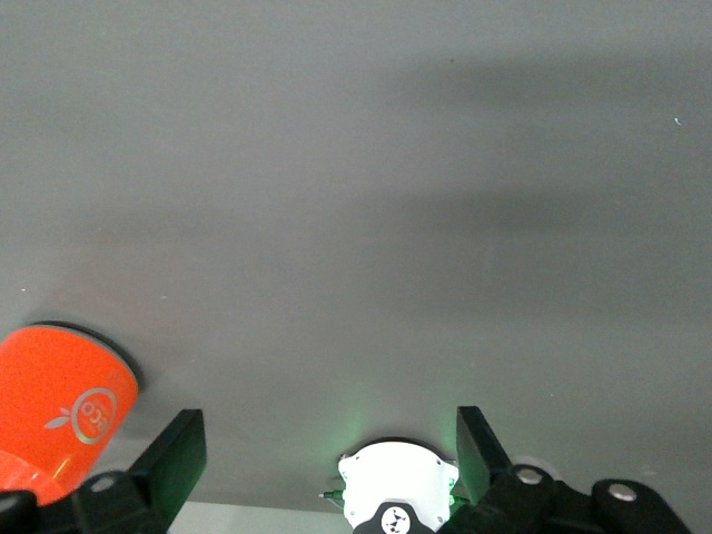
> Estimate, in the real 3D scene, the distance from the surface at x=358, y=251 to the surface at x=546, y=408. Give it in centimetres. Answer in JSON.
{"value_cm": 34.0}
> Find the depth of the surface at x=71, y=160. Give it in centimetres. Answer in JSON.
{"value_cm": 42.7}
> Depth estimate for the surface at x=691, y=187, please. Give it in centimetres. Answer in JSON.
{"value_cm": 37.9}
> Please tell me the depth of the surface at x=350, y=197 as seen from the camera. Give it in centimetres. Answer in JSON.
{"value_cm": 41.9}
